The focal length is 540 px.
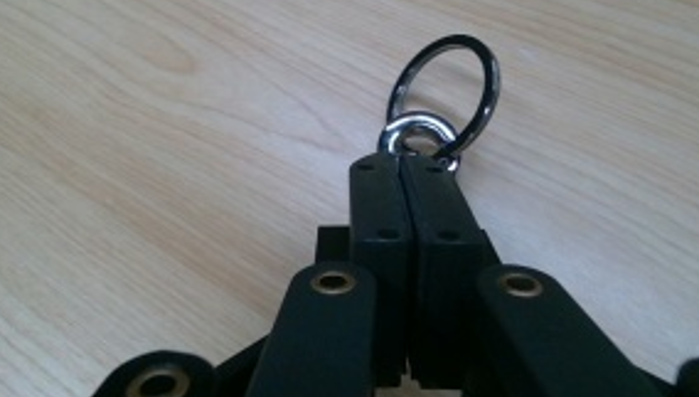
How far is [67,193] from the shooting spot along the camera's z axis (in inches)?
4.94

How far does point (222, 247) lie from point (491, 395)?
0.067m

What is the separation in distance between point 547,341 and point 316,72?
0.095m

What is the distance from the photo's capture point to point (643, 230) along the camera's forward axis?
0.112 metres

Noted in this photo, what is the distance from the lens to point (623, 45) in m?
0.134

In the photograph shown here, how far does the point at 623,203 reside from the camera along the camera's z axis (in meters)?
0.115

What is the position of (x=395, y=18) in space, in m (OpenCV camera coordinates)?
(0.012, -0.049, 0.143)

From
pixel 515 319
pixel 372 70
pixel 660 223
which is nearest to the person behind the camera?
pixel 515 319

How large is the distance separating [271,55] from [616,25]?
0.090 metres

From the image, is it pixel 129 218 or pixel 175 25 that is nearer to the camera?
pixel 129 218

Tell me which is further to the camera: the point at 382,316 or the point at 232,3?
the point at 232,3

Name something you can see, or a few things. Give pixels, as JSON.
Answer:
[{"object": "ring", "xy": [446, 97]}]

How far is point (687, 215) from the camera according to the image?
0.112m

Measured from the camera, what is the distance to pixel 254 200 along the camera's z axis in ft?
0.397

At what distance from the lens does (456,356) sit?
0.078m

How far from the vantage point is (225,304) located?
0.363ft

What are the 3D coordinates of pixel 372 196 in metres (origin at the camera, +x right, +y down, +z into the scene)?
(0.004, 0.000, 0.086)

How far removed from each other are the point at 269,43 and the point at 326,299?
9.4 centimetres
